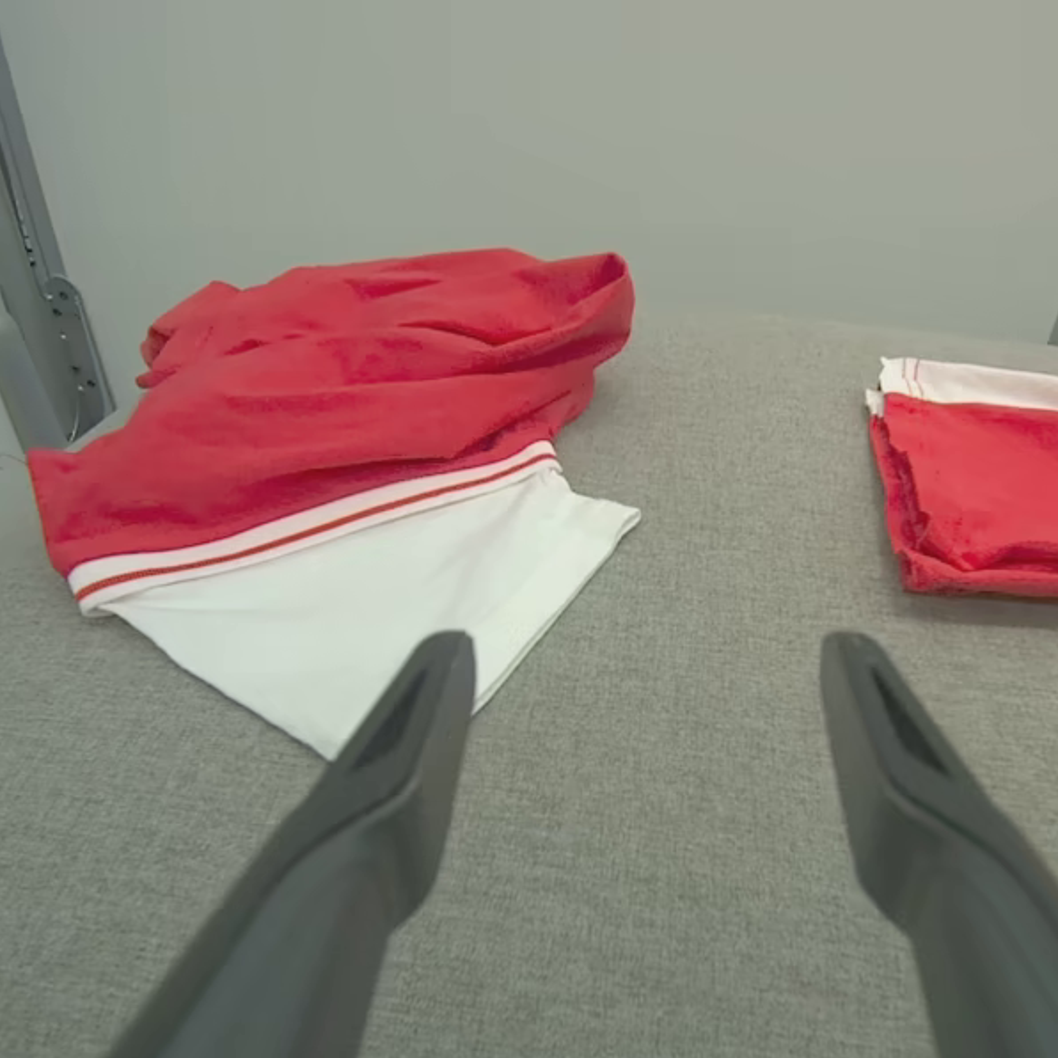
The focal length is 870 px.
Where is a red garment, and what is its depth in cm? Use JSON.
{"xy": [357, 378], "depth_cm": 33.4}
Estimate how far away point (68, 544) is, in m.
0.271
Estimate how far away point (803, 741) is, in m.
0.244
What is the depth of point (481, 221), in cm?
80.2
